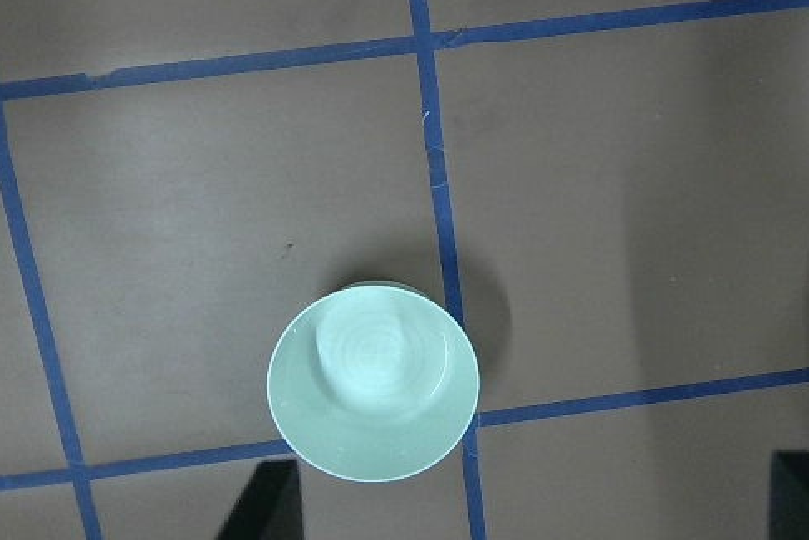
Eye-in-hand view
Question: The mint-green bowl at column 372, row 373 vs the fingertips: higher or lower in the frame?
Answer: higher

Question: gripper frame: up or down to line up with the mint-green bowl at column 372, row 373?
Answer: down

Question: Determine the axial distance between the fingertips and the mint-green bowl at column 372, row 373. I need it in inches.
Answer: around 12.1 inches

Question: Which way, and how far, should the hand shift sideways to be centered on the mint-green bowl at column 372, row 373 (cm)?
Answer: left: 7.6 centimeters

